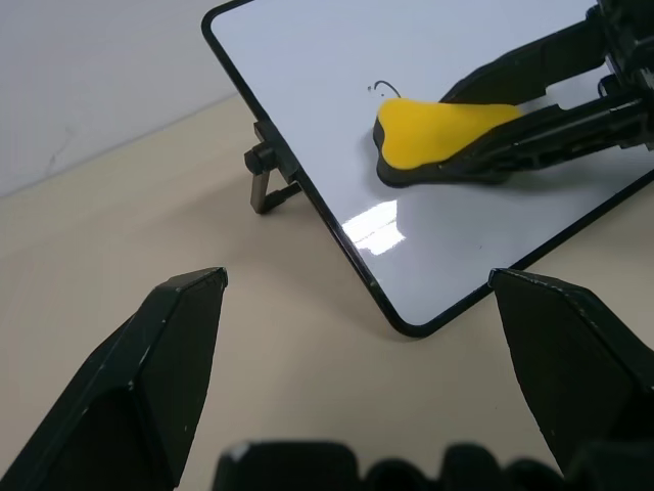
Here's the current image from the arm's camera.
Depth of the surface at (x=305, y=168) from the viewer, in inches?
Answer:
That's 7.5 inches.
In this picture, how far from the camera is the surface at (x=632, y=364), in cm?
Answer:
Close to 6.1 centimetres.
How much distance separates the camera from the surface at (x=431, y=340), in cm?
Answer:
It's 17.9 centimetres away.
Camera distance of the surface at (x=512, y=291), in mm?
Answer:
95 millimetres or so.
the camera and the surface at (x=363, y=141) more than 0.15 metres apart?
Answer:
yes
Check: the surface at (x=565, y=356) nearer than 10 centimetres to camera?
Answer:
yes
